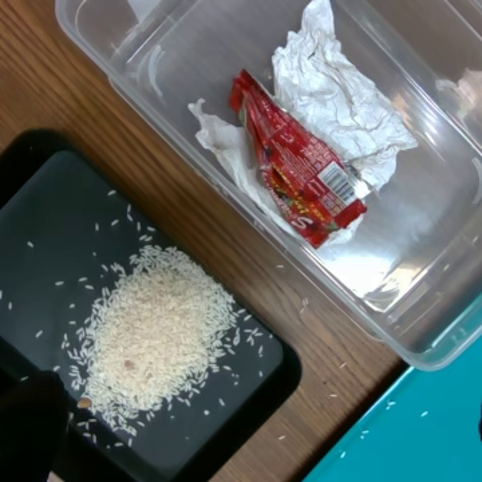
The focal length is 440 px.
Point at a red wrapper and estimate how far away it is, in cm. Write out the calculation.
Location: (308, 180)
Endpoints: (234, 79), (341, 228)
Size in pixels = √((341 − 234)² + (228 − 79)²) = 183 px
Physical size ≈ 13.3 cm
Depth = focal length × physical size ÷ size in pixels = 440 × 13.3 ÷ 183 = 32.0 cm
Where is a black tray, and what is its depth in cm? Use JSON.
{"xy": [14, 241], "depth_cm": 34.0}
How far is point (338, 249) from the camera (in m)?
0.359
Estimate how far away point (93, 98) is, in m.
0.340
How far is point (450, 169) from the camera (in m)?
0.363
